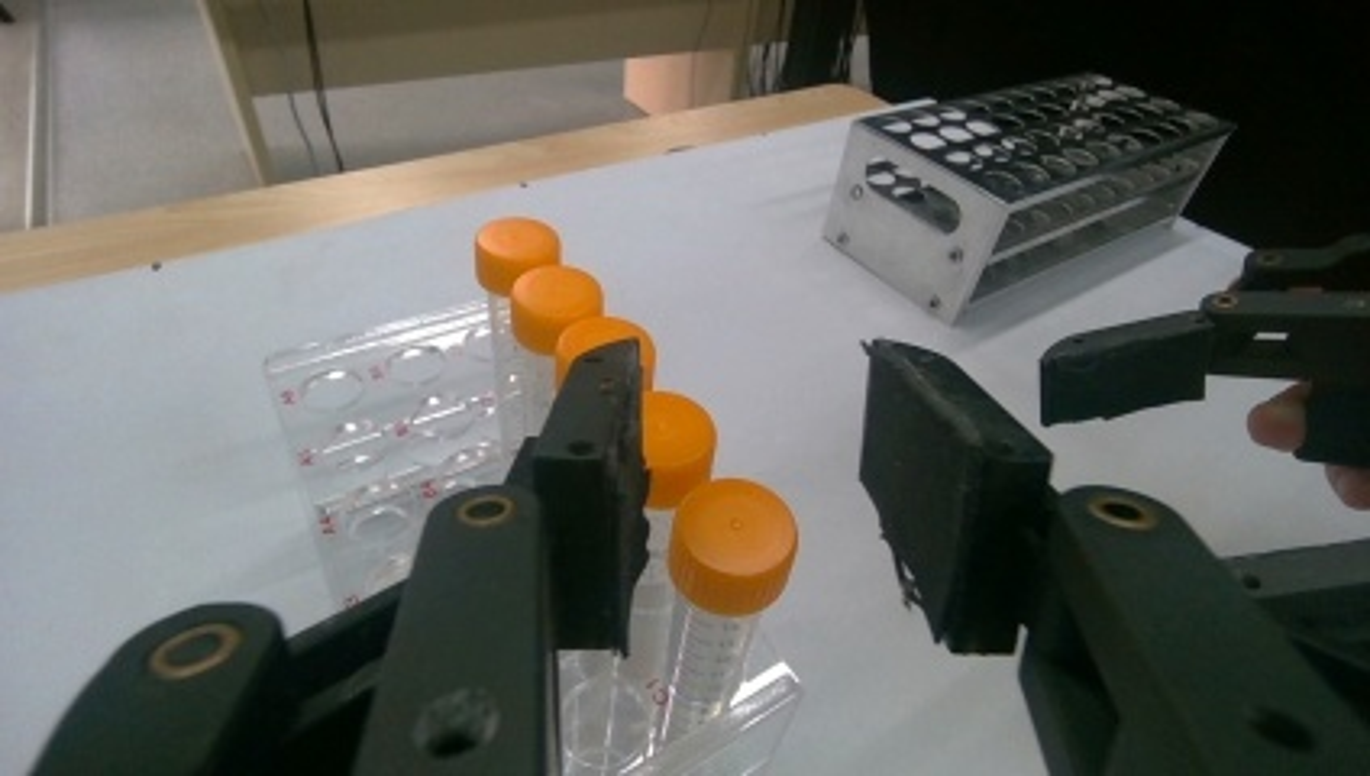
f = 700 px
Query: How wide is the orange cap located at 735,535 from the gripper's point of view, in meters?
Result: 0.019 m
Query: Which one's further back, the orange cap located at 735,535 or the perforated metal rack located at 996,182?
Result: the perforated metal rack
